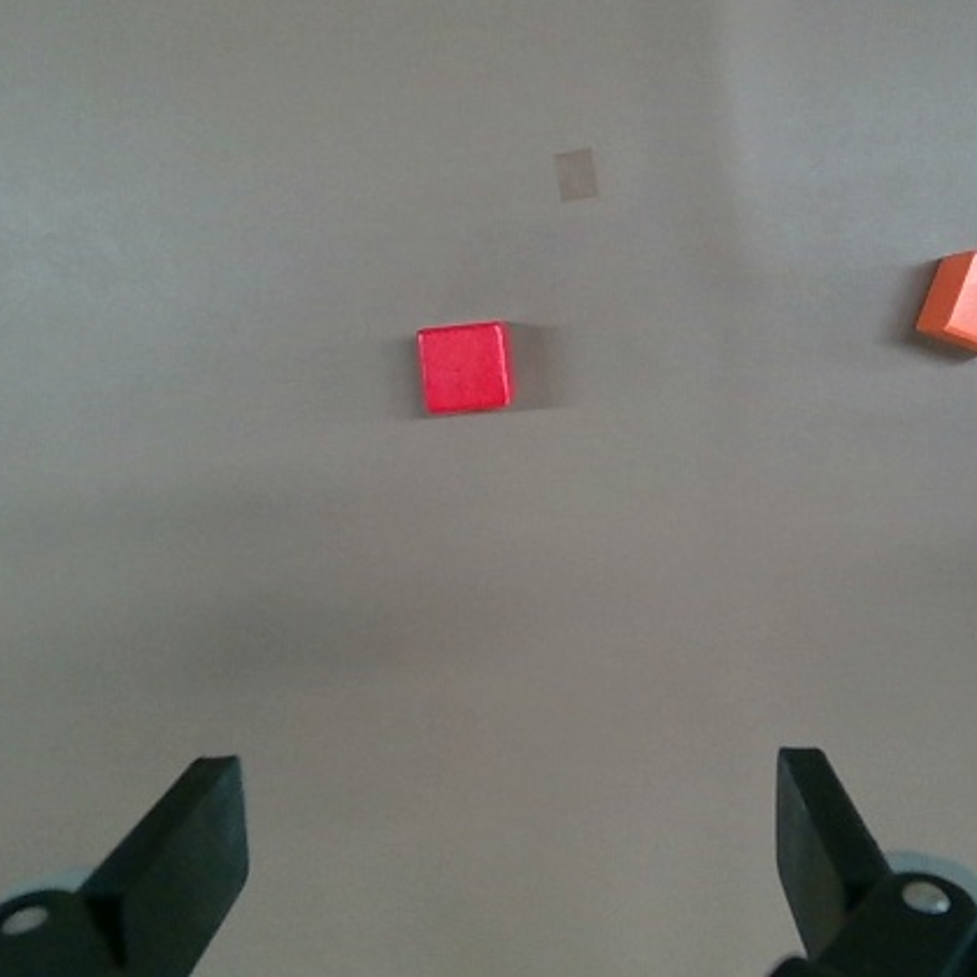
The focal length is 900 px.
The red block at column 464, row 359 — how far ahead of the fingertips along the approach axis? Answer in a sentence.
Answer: The fingertips would draw level with the red block at column 464, row 359 after a forward move of 37 centimeters.
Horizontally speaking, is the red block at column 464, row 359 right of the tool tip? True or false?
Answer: False.
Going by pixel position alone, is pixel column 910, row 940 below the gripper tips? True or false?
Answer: True.
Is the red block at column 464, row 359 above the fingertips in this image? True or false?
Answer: True.
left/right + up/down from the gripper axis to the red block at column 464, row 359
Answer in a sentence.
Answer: The sideways and vertical offset from the gripper's axis to the red block at column 464, row 359 is 5 centimeters to the left and 7 centimeters up.
